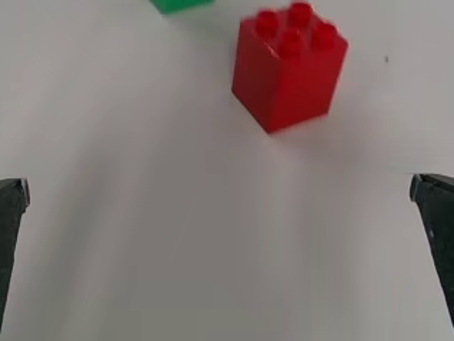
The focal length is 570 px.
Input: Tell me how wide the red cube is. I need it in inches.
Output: 1.6
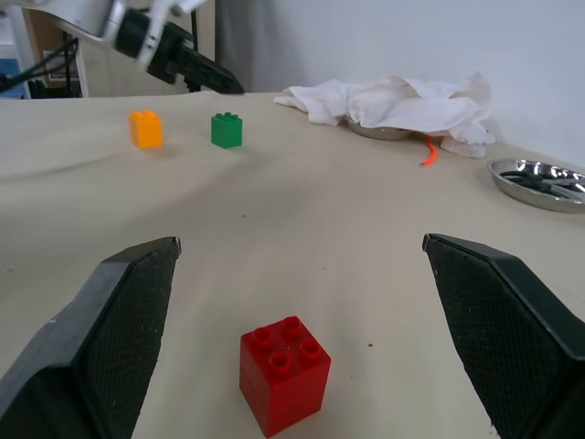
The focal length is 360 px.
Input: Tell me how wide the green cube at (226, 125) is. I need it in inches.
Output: 1.7
